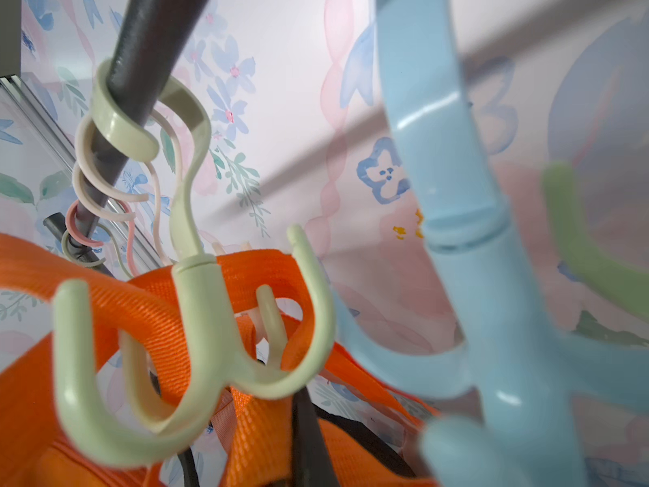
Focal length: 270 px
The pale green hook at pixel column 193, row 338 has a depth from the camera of 2.8 inches.
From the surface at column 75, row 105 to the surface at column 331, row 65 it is 21.1 inches.
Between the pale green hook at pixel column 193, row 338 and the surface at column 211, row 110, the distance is 13.6 inches.
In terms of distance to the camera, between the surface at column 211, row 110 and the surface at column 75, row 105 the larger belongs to the surface at column 75, row 105.
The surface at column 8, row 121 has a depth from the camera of 19.2 inches.
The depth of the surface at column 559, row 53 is 7.3 inches.
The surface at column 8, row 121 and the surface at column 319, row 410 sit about 33.3 inches from each other.
